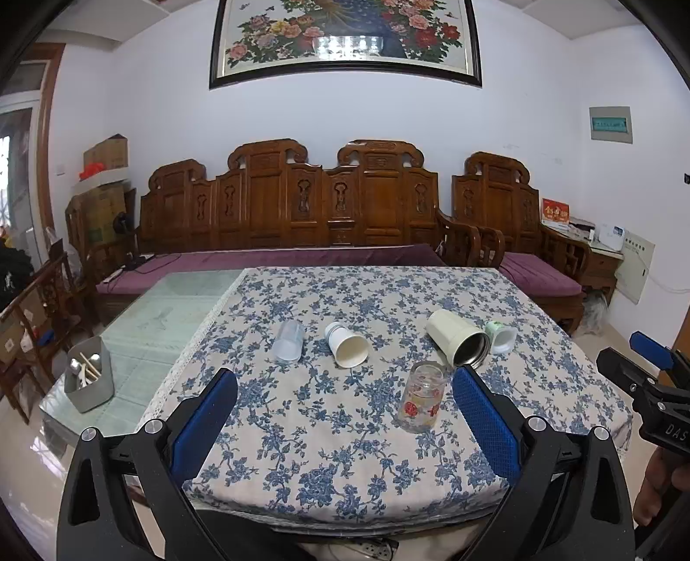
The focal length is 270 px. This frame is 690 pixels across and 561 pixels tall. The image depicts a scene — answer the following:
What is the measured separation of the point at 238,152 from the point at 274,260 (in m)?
0.784

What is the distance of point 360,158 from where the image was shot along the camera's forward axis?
1.506 metres

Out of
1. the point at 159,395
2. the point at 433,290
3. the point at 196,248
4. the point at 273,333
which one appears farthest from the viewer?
the point at 196,248

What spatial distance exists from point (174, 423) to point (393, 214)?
5.262 feet

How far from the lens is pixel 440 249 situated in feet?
4.802

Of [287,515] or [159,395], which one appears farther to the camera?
[159,395]

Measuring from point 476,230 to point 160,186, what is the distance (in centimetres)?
203.3

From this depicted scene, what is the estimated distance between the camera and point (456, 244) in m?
1.231

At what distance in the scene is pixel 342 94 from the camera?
137.7cm

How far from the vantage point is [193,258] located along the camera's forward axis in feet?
4.796

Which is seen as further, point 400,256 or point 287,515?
point 400,256

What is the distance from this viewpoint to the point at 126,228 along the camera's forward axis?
4.498 feet

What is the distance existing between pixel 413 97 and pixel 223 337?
5.512 ft

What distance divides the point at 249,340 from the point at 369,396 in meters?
0.301

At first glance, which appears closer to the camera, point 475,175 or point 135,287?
point 135,287

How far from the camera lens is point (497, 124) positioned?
1.376 metres

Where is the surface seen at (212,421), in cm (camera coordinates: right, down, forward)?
(-5.1, 5.3, 8.2)

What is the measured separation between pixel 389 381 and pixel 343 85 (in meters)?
1.669

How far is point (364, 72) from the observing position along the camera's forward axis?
4.305 ft

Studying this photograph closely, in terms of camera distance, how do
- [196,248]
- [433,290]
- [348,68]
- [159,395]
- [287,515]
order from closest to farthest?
[287,515], [159,395], [433,290], [348,68], [196,248]

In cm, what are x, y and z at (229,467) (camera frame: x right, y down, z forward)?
(-16.7, 26.4, 28.7)

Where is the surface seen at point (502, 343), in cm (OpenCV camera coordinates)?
(35.0, 13.6, 50.9)

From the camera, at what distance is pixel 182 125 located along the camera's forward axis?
1.414 m
